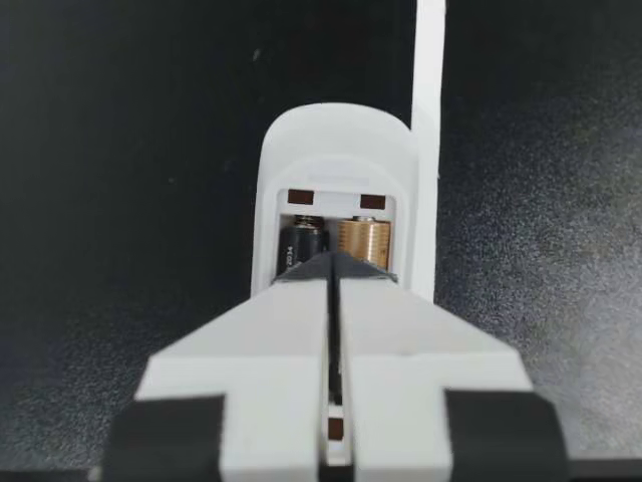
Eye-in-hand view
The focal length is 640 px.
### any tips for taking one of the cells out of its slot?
Push it gently toward the spring end, then lift the other end out without crushing it.

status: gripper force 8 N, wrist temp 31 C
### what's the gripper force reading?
The gripper force is 8 N.

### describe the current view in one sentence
A gripper's white and black fingers are over a white device with an open compartment holding two batteries, one with a black end and one with a copper end.

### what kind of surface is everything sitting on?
a dark, speckled surface

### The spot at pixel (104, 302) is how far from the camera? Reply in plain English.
In camera coordinates, the spot at pixel (104, 302) has a depth of 0.194 m.

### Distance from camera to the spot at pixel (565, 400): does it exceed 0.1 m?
yes

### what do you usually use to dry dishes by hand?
a dish towel

